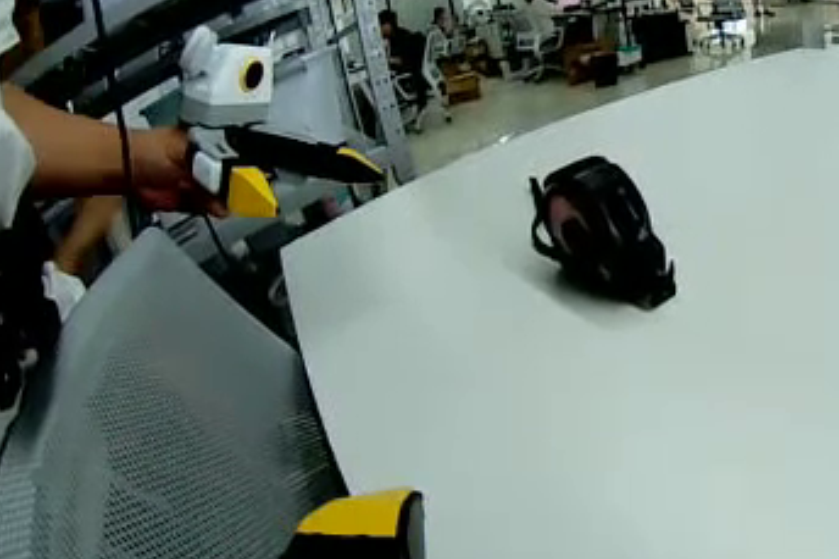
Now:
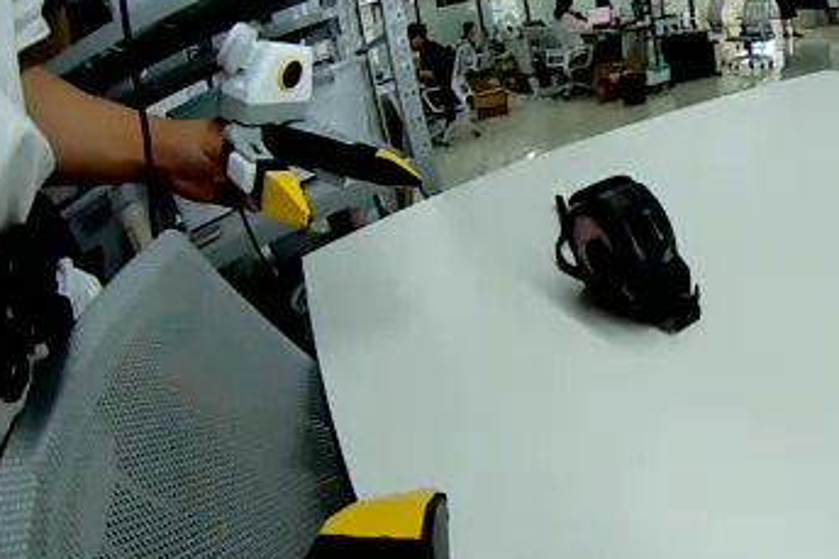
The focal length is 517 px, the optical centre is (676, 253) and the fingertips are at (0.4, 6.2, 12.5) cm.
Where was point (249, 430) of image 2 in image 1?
[237, 425]
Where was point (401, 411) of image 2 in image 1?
[385, 398]
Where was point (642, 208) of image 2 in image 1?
[617, 188]
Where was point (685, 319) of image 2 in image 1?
[661, 296]
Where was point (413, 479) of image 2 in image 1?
[400, 472]
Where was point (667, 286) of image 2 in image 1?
[642, 264]
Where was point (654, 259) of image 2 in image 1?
[630, 238]
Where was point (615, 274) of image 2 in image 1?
[591, 253]
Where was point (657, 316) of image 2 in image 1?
[633, 293]
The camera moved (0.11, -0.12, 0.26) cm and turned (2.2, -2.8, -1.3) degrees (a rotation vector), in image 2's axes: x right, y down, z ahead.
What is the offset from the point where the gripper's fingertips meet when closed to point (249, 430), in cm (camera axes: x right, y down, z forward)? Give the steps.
Match in image 1: (237, 425)
Lens distortion: too large to triangulate
Estimated depth ~ 20.9 cm
Right of the camera ~ -24.6 cm
Down from the camera ~ 10.2 cm
From the fingertips = (right, down, depth) - fingertips = (-24.6, 10.2, 20.9) - (0.4, 6.2, 12.5) = (-25.0, 4.0, 8.4) cm
Would closing now pinch that exact spot? no
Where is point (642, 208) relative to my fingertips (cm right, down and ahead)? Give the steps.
Match in image 1: (617, 188)
Lens distortion: small
Corrected for the turn = (617, 188) rotated by (-2.2, 2.8, 1.3) degrees = (644, 207)
Parallax in x = 644 - 642 = 2 px, too small to triangulate
Estimated depth ~ 32.6 cm
Right of the camera = (x - centre x) * depth / focal length = (642 - 676) * 32.6 / 517 = -2.1 cm
Down from the camera = (y - centre y) * depth / focal length = (208 - 253) * 32.6 / 517 = -2.8 cm
From the fingertips = (right, down, depth) - fingertips = (-2.1, -2.8, 32.6) - (0.4, 6.2, 12.5) = (-2.5, -9.0, 20.1) cm
Would closing now pinch that exact spot? no
